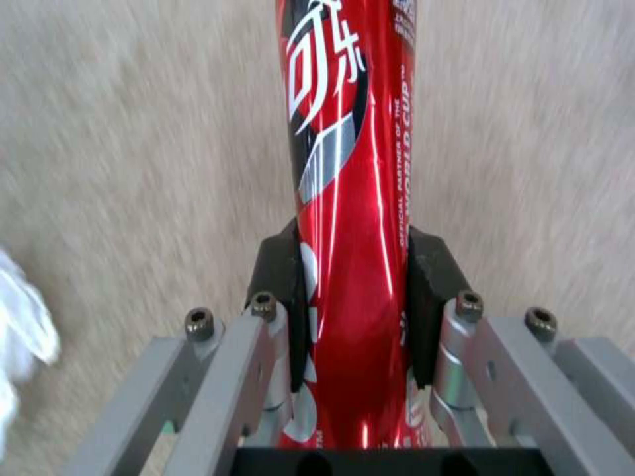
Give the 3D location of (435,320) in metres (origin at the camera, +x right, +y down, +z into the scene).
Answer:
(0.033, 0.018, 0.093)

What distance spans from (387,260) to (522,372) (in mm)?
44

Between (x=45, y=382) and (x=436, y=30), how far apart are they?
312mm

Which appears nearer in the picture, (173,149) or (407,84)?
(407,84)

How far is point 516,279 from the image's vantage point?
0.682ft

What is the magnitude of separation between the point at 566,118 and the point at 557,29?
46 mm

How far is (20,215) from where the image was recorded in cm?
22.3

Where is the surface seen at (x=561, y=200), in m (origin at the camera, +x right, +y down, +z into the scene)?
(0.161, -0.018, 0.213)

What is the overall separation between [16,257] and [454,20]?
326mm

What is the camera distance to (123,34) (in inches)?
9.76

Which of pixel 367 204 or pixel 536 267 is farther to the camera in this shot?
pixel 536 267

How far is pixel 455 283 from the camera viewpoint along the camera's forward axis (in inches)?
3.76

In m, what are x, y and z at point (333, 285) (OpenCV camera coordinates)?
(0.004, 0.011, 0.100)

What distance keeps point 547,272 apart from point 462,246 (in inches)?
2.14

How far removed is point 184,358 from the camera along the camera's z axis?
0.077 m

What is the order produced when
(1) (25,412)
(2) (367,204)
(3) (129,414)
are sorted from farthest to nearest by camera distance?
(1) (25,412), (2) (367,204), (3) (129,414)

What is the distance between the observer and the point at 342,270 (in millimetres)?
99

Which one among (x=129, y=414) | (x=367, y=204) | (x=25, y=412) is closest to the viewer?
(x=129, y=414)

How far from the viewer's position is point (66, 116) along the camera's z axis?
237 mm

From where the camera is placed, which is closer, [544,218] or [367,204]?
[367,204]

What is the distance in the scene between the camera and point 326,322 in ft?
0.330

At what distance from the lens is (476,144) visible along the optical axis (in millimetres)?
220

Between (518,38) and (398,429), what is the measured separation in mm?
220
